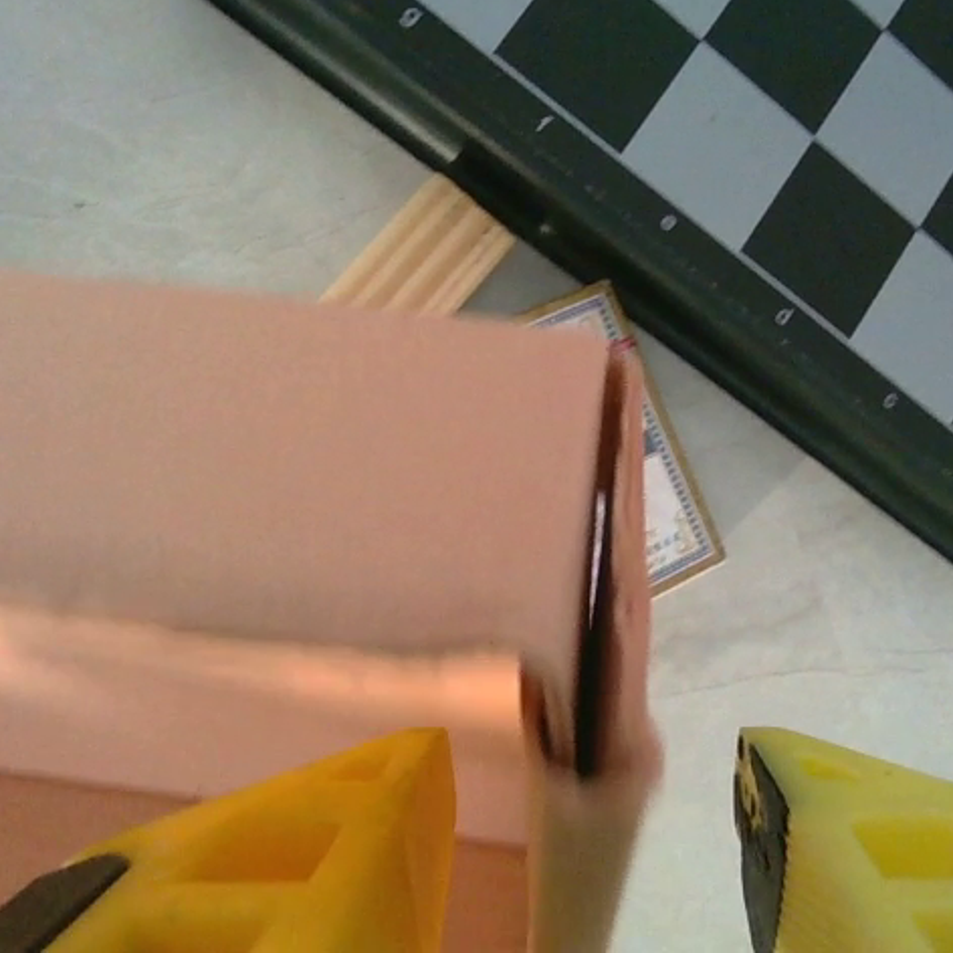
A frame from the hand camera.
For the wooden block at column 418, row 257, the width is 3.9 cm.
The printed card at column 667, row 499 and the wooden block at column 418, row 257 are 9.6 cm apart.
